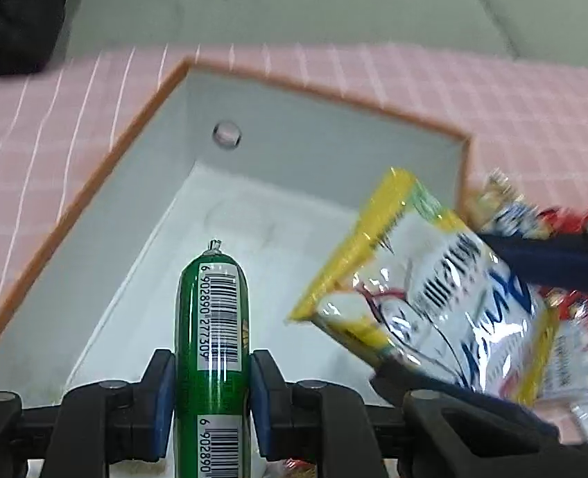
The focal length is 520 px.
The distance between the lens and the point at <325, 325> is 14.3 cm.
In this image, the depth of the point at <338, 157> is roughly 38.5 cm.
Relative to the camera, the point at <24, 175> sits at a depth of 41.5 cm.
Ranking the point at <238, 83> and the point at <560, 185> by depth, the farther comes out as the point at <560, 185>.
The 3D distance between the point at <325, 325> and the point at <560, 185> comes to 42.6 cm.
